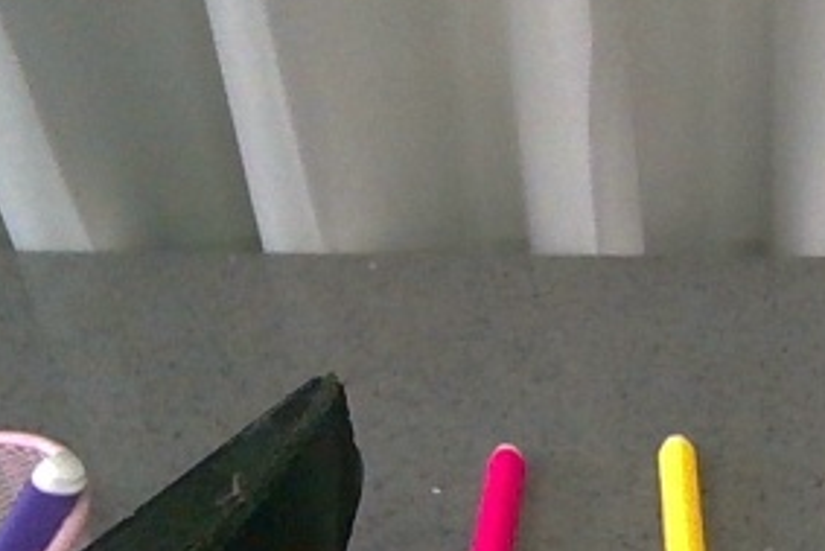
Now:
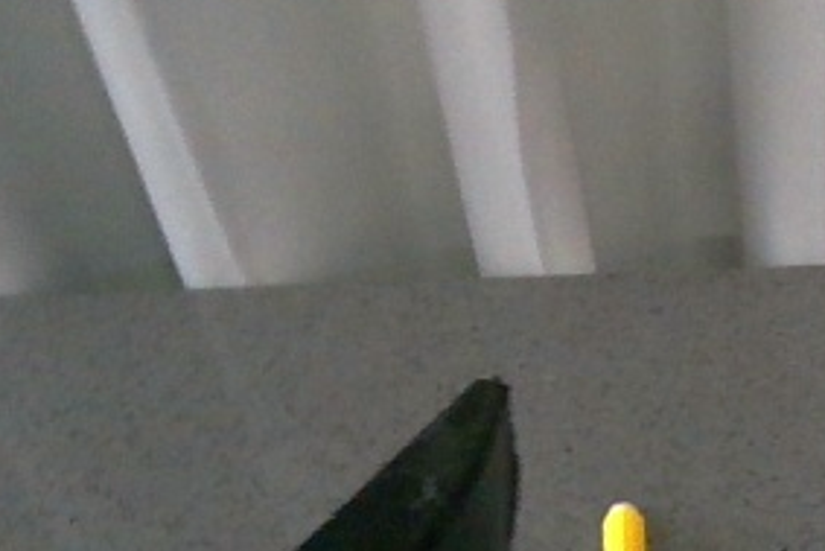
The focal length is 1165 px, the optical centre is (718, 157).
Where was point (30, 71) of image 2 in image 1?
[146, 44]
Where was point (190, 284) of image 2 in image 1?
[273, 248]
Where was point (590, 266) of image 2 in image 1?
[639, 248]
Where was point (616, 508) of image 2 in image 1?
[671, 440]
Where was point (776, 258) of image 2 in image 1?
[808, 248]
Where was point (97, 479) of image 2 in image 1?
[197, 403]
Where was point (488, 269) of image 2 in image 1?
[543, 248]
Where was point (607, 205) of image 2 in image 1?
[658, 191]
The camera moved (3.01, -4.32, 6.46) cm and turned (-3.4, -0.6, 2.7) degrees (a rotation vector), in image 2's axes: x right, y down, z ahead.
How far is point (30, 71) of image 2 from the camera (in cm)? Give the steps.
Same point in image 1: (146, 44)
Lens distortion: small
With the camera's turn undone = (146, 44) rotated by (3.4, 0.6, -2.7) degrees = (151, 1)
Parallax in x = 151 − 30 = 121 px
Pixels from centre = 151 − 718 = -567 px
Depth = (focal length × move right − pixels from centre × move ahead) ÷ parallax = (1165 × 3.01 − (-567) × 6.46) ÷ 121 = (3506.65 − (-3662.82)) ÷ 121 = 7169.47 ÷ 121 = 59.3 cm
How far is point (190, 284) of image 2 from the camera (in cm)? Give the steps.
Same point in image 1: (273, 248)
Lens distortion: small
With the camera's turn undone = (273, 248) rotated by (3.4, 0.6, -2.7) degrees = (292, 199)
Parallax in x = 292 − 190 = 102 px
Pixels from centre = 292 − 718 = -426 px
Depth = (focal length × move right − pixels from centre × move ahead) ÷ parallax = (1165 × 3.01 − (-426) × 6.46) ÷ 102 = (3506.65 − (-2751.96)) ÷ 102 = 6258.61 ÷ 102 = 61.4 cm
